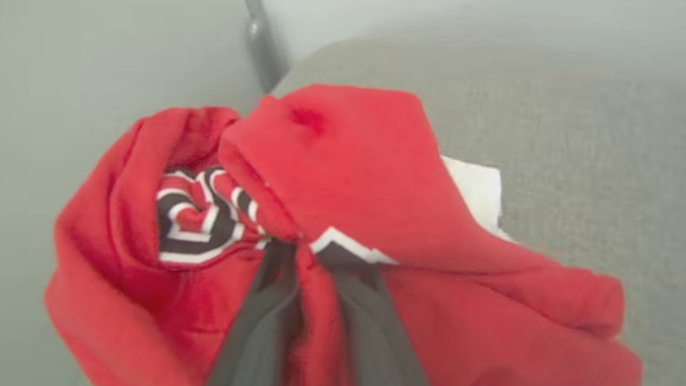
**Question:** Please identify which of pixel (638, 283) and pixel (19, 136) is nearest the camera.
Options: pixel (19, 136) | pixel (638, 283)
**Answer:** pixel (638, 283)

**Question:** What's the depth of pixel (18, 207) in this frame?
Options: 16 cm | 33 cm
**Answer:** 33 cm

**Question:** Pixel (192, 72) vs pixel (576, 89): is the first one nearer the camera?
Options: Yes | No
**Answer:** No

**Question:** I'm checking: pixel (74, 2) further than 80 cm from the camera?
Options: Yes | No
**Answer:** No

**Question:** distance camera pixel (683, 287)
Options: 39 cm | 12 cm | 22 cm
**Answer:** 22 cm

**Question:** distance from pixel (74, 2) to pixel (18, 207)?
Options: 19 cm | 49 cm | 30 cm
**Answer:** 19 cm

